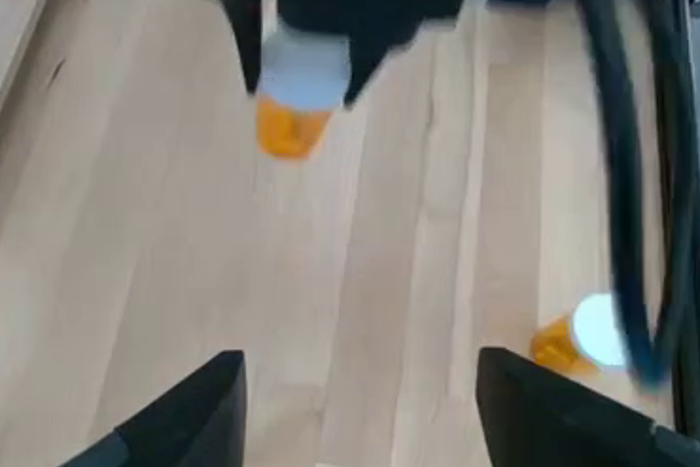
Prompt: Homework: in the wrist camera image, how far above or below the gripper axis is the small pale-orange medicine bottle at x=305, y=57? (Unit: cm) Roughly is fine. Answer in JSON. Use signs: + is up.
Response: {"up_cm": 5}

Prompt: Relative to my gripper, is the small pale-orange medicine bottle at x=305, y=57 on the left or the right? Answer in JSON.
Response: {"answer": "left"}

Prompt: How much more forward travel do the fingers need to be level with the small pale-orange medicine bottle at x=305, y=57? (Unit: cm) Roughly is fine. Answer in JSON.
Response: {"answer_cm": 21}

